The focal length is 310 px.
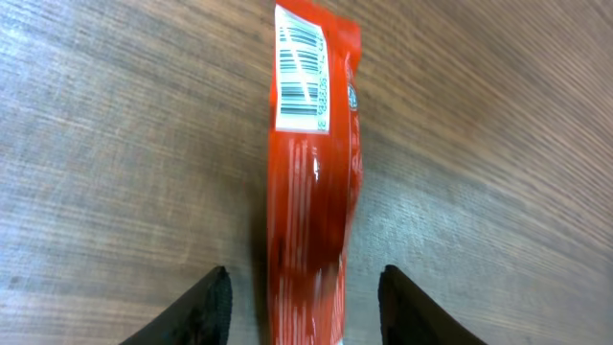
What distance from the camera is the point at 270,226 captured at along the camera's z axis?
9.5cm

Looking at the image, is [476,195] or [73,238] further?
[476,195]

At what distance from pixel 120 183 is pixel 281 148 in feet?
0.16

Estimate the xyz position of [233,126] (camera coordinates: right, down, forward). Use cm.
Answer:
(-2.3, -1.5, 9.9)

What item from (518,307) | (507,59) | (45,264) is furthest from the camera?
(518,307)

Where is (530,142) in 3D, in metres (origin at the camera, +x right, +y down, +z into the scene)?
(0.111, -0.015, 0.152)

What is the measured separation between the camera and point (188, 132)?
0.309 ft

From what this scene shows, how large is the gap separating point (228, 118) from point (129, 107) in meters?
0.03

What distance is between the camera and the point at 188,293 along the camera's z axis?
2.84 inches

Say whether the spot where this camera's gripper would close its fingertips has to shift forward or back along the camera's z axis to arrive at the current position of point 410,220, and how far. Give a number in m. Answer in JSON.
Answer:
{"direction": "forward", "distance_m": 0.037}

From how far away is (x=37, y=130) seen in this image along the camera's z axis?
80 mm

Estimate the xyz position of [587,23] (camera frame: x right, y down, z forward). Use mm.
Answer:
(139, -74, 153)

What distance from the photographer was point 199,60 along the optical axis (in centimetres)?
9.2

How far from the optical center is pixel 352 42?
0.10 meters

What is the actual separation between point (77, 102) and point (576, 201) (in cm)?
23.7

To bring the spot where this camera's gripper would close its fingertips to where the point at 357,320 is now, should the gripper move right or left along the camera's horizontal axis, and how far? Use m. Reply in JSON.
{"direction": "right", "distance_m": 0.023}

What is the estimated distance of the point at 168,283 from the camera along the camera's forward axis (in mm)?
100

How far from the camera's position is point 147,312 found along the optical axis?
0.325ft

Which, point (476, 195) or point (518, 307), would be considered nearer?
point (476, 195)

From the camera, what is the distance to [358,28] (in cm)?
10.7

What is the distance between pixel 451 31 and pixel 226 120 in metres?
0.10

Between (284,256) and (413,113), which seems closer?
(284,256)

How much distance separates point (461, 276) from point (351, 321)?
0.06 meters

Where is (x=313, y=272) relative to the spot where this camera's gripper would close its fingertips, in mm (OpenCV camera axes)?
(3, -3, 0)

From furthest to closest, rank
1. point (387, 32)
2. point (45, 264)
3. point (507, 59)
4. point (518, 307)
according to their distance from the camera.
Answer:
point (518, 307), point (507, 59), point (387, 32), point (45, 264)

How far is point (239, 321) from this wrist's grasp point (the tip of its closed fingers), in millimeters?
34

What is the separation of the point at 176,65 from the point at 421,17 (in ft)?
0.30
